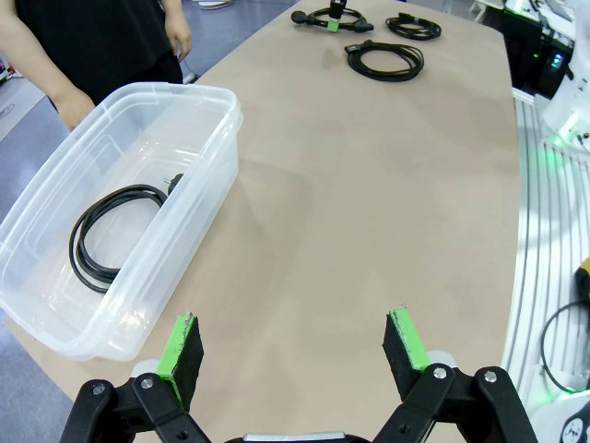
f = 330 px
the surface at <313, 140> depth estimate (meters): 0.48
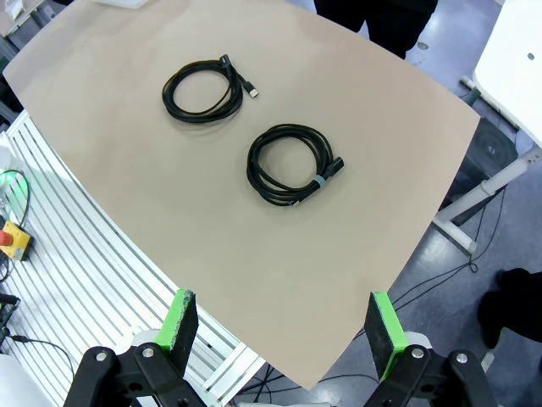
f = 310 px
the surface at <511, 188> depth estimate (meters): 1.38
